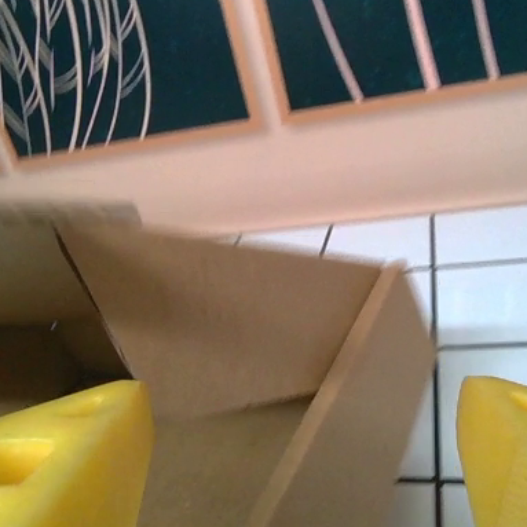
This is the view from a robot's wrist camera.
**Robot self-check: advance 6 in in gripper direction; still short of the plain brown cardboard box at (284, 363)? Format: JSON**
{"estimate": false}

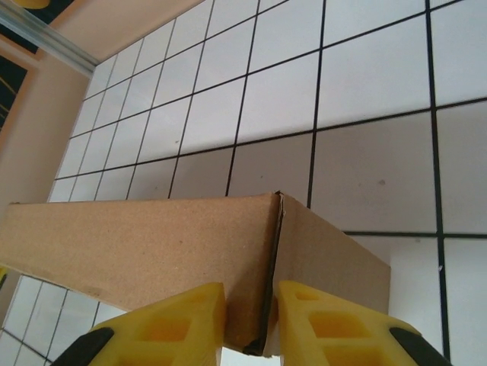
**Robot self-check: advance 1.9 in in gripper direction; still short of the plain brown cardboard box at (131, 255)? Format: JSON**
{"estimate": false}

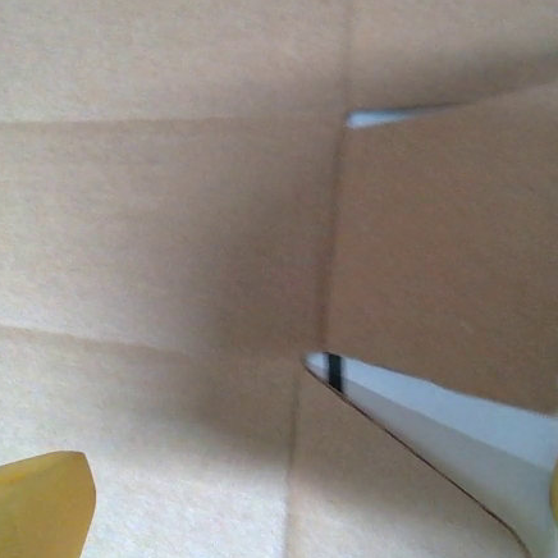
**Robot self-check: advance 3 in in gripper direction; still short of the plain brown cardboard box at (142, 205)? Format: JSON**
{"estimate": false}

